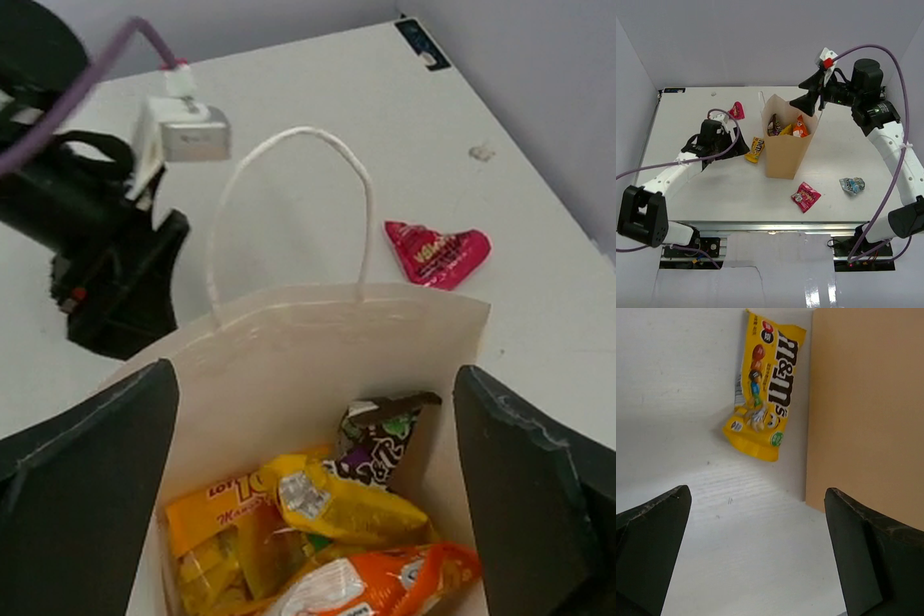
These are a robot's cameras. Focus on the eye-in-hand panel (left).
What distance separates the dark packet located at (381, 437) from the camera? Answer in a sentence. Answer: The camera sees the dark packet located at (381, 437) at a depth of 41.5cm.
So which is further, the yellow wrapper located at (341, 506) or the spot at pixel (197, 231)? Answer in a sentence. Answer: Seen from the camera, of the yellow wrapper located at (341, 506) and the spot at pixel (197, 231) the further one is the spot at pixel (197, 231).
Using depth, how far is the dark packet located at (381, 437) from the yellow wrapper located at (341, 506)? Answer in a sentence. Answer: The estimated distance from the yellow wrapper located at (341, 506) to the dark packet located at (381, 437) is 5.8cm.
